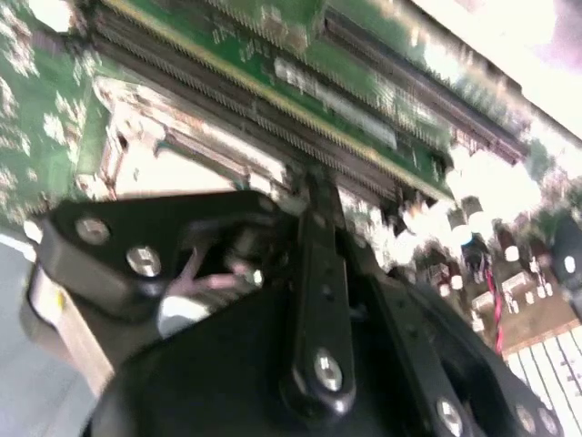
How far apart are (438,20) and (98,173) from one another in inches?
5.98

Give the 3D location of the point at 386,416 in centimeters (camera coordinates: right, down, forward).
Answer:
(1.9, 3.9, 6.9)

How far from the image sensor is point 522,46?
0.114 meters

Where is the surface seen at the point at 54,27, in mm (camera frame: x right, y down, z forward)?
(-74, -59, 112)

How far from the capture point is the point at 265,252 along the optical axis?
112 mm

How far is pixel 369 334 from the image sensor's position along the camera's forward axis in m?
0.089

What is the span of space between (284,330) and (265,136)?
9.1 cm

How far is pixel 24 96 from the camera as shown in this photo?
0.492 ft

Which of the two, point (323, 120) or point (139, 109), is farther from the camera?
point (139, 109)

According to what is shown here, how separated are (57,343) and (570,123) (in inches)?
6.88

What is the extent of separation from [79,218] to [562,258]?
0.621ft

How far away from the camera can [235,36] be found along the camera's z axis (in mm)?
113

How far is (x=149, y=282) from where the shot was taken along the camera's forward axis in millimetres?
73

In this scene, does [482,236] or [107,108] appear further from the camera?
[482,236]

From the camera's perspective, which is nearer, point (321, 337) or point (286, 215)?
point (321, 337)

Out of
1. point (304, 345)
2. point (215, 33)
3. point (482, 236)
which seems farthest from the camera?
point (482, 236)

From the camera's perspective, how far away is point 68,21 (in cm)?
11.1

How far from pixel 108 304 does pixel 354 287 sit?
0.063 meters

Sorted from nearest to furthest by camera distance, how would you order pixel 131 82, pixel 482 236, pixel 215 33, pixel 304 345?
pixel 304 345 → pixel 215 33 → pixel 131 82 → pixel 482 236

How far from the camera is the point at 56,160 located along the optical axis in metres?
0.171

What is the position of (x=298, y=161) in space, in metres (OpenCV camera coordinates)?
(0.004, -0.023, 0.154)

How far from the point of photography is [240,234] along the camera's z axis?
10.7 cm

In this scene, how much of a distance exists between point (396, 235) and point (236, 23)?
103 millimetres
